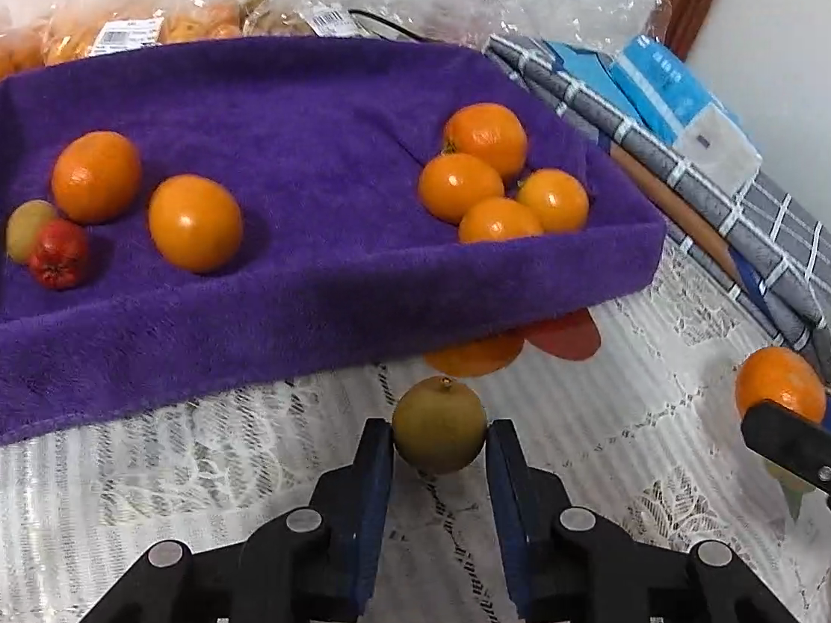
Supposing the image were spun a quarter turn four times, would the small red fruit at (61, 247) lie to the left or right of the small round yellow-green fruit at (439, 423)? left
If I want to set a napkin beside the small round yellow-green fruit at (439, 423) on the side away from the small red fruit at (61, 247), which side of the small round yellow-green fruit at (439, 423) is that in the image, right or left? right
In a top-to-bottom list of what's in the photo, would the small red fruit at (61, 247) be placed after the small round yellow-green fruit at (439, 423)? no
